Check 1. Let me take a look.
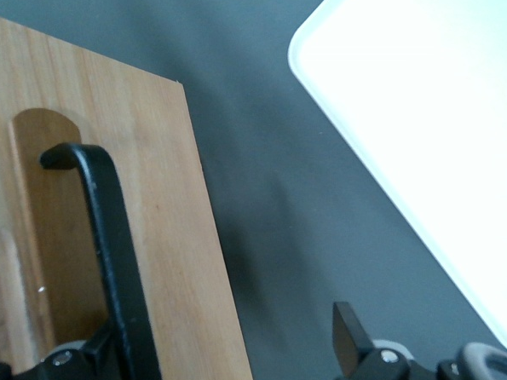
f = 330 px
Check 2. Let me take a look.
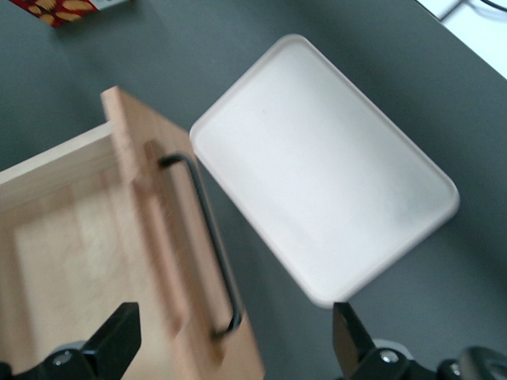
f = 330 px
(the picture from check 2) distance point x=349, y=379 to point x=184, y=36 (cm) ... 64.9
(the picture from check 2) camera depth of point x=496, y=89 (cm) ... 47.2
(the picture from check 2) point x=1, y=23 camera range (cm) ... 74.4
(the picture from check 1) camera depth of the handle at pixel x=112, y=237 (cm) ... 11.8
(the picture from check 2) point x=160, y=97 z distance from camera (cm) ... 61.9
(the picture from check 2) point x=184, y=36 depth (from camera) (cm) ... 61.6
